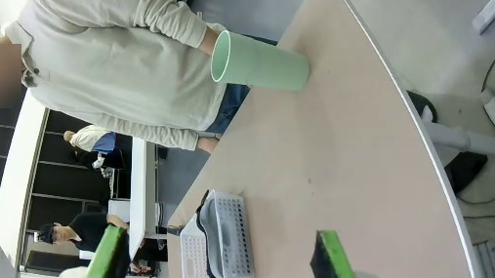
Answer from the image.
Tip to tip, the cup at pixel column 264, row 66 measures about 17.2 cm.
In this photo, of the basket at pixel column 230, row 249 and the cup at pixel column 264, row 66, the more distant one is the basket.
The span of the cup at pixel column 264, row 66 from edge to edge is 7.4 cm.
